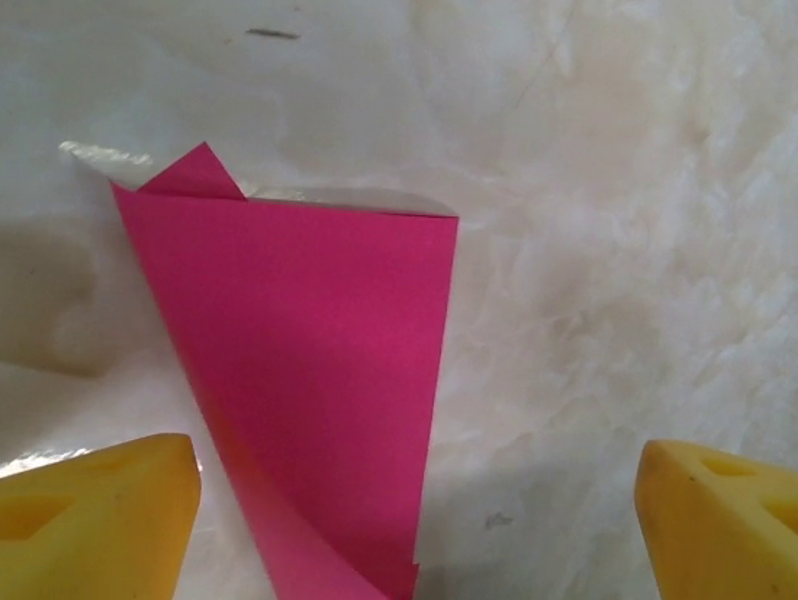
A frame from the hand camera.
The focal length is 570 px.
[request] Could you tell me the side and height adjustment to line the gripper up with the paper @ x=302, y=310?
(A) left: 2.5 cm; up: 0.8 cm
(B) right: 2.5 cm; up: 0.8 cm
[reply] A
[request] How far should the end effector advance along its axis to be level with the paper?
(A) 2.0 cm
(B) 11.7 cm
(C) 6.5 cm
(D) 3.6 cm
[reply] D
